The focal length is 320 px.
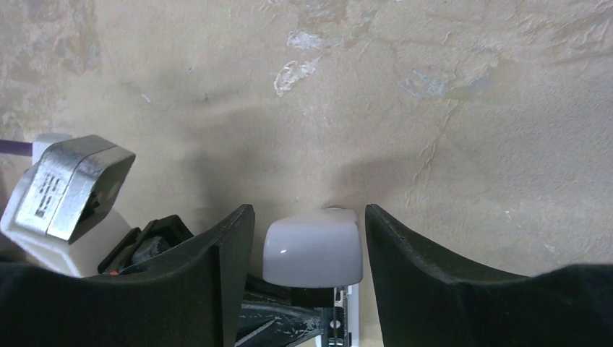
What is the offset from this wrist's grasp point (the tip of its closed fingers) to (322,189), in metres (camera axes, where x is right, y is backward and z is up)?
(0.008, -0.049, 0.009)

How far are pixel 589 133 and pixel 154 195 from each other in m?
0.278

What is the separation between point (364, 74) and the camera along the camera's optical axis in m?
0.173

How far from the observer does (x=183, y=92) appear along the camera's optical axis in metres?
0.216

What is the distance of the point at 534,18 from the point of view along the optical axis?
14.2 centimetres

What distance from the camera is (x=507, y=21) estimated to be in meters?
0.146

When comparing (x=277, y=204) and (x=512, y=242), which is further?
(x=277, y=204)

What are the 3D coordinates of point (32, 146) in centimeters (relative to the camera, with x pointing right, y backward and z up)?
(-14.7, -16.3, 1.7)

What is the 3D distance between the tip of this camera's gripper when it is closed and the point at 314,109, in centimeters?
6.8

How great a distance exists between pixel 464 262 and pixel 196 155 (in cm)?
19.3

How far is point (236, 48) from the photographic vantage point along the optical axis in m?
0.195

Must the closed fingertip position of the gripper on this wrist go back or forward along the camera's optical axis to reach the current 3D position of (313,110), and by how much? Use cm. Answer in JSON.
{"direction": "forward", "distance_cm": 3.8}

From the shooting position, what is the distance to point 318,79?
182 mm

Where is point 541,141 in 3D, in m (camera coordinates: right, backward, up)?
(0.113, -0.153, 0.019)

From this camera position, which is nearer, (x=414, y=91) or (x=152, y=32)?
(x=414, y=91)

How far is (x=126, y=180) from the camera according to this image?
25.6cm

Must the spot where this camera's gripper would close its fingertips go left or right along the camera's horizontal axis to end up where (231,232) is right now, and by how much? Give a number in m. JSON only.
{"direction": "left", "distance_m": 0.026}

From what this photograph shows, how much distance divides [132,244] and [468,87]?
205mm

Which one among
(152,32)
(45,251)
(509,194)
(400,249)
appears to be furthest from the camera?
(152,32)

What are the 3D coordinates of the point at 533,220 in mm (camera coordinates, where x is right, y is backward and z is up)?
(116, -163, -22)

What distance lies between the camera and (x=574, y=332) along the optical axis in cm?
3.5

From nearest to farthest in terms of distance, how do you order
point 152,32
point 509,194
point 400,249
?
point 400,249 < point 509,194 < point 152,32

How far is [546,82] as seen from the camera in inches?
5.77

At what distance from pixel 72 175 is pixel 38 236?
3.1 cm

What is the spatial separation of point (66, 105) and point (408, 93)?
271mm

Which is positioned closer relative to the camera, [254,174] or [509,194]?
[509,194]
